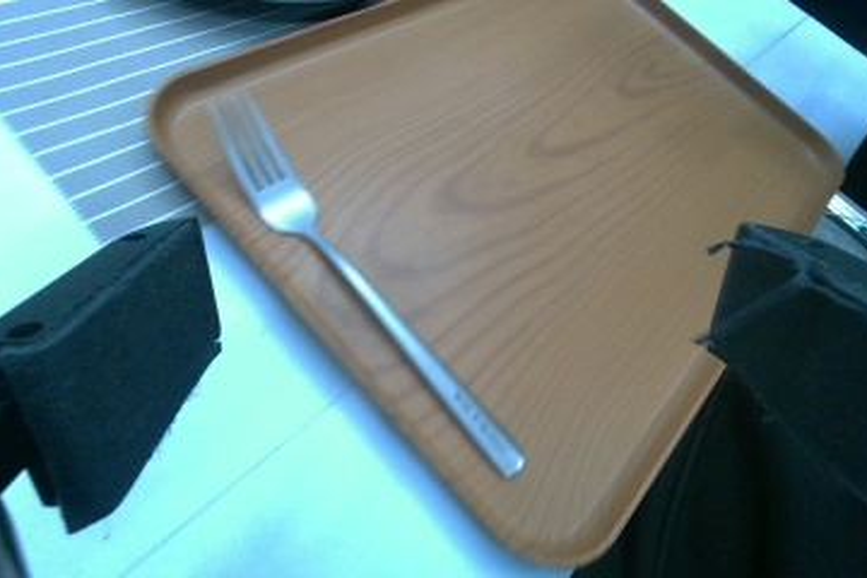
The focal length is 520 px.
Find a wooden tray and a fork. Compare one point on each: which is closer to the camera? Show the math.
Wooden tray: at (535, 145), depth ~ 29.5 cm
Fork: at (278, 193), depth ~ 22.8 cm
Depths: 22.8 < 29.5
Answer: fork
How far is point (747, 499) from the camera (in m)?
0.234
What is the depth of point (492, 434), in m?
0.206
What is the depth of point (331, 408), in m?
0.198
